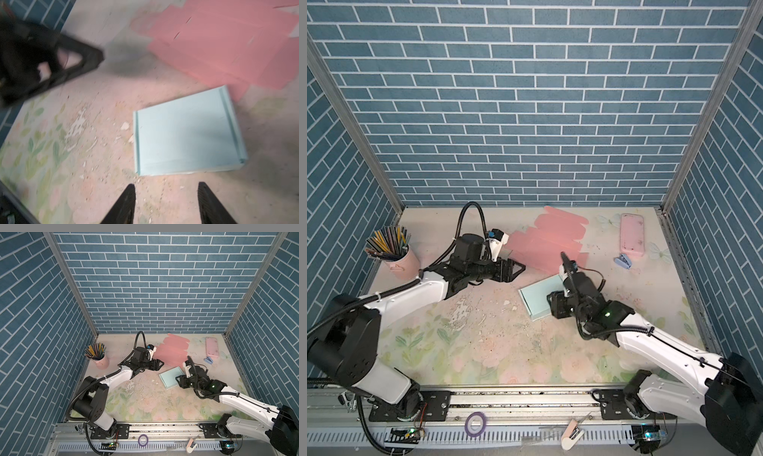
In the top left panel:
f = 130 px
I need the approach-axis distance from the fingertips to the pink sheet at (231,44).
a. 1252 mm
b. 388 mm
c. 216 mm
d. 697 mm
c
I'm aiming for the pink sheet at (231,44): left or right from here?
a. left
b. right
b
